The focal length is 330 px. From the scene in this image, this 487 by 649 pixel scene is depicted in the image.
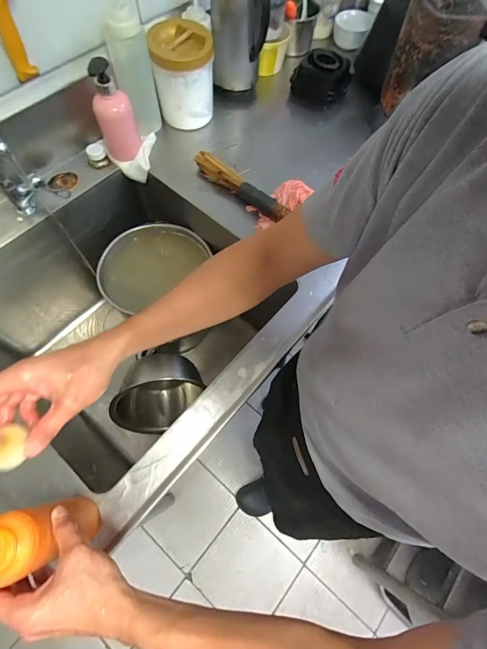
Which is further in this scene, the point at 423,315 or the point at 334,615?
the point at 334,615

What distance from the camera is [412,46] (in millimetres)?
722

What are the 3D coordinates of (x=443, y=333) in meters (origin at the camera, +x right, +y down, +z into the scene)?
(0.143, 0.006, 0.238)

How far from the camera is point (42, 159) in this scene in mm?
755

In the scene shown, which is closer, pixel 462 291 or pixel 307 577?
pixel 462 291

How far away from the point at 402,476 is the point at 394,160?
10.66 inches

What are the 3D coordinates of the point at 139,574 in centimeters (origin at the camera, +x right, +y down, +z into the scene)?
(-36.0, 86.6, 114.9)

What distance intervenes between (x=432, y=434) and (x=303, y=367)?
243mm

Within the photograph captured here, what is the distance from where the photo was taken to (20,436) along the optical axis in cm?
33.7

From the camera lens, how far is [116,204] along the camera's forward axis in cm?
80.2

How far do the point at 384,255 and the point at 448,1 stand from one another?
811 millimetres

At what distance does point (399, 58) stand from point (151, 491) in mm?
1010

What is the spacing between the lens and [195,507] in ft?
4.166

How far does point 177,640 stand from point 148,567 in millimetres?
1072

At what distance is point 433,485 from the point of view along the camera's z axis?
25.8 centimetres

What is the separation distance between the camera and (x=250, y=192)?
72.6 centimetres

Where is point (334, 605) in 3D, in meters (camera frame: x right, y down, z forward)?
(0.312, 0.966, 1.142)

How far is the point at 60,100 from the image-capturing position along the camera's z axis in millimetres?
686

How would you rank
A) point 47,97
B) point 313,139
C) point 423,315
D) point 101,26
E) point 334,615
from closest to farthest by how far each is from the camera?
point 423,315 → point 47,97 → point 101,26 → point 313,139 → point 334,615

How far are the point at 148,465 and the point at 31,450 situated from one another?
22.4cm

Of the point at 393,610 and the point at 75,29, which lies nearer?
the point at 75,29

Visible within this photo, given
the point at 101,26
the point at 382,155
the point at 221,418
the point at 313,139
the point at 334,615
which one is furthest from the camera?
the point at 334,615

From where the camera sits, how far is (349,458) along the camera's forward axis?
367 mm
